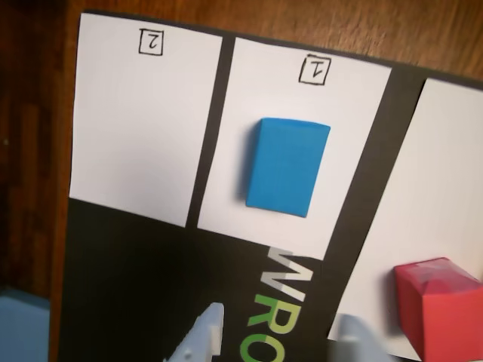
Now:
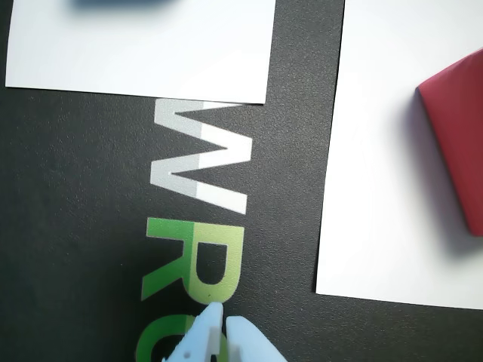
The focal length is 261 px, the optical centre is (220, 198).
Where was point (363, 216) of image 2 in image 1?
out of view
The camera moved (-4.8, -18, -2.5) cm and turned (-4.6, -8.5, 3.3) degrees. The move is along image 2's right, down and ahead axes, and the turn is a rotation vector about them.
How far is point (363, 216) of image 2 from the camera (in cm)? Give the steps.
Match in image 1: out of view, so can't triangulate
Depth ≈ 11.8 cm
